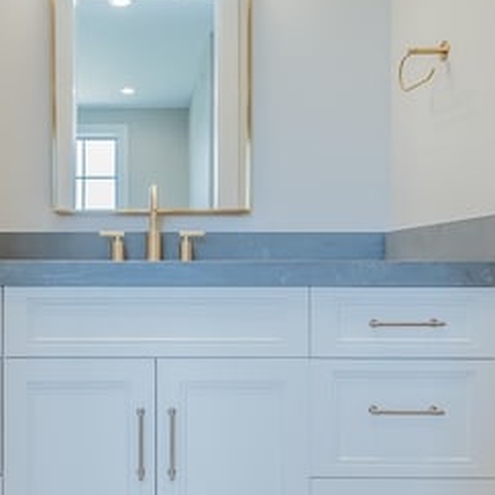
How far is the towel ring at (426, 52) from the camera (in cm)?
179.2
